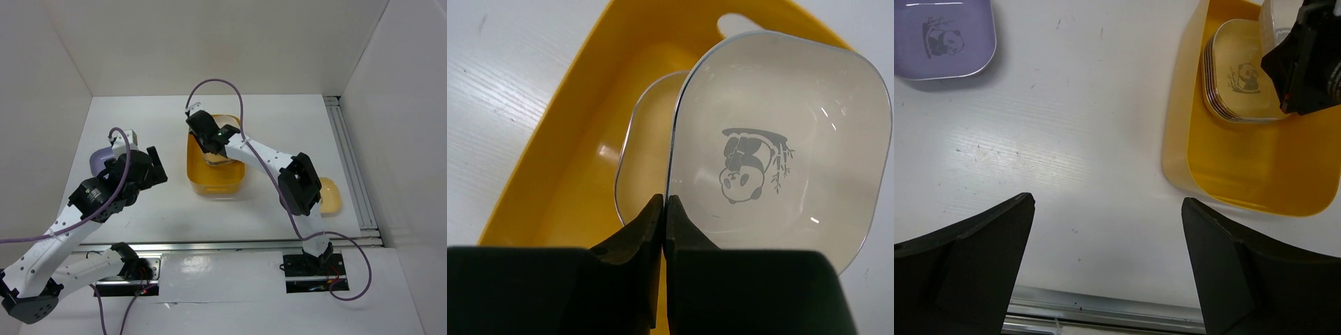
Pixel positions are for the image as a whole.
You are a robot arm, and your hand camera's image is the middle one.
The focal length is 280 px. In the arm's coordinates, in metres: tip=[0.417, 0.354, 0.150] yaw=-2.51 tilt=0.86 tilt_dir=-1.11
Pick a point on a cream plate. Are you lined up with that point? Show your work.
Cream plate: pixel (783, 140)
Spot straight below the gripper: (650, 185)
Offset right in the image ~ 0.080 m
Offset up in the image ~ 0.035 m
Image right, in the arm's axes = (cos(yaw), sin(yaw)) = (cos(-2.51), sin(-2.51)) = (-0.807, -0.590)
Image up, in the arm's axes = (-sin(yaw), cos(yaw)) = (0.590, -0.807)
Move = offset right * image right + offset up * image up = 0.080 * (-0.807, -0.590) + 0.035 * (0.590, -0.807) = (-0.044, -0.075) m
New position = tip + move = (0.417, 0.354) + (-0.044, -0.075) = (0.373, 0.279) m
Distance to move = sqrt((-0.044)**2 + (-0.075)**2) = 0.087 m
Lined up (within 0.02 m)? 0.087 >= 0.02, so no
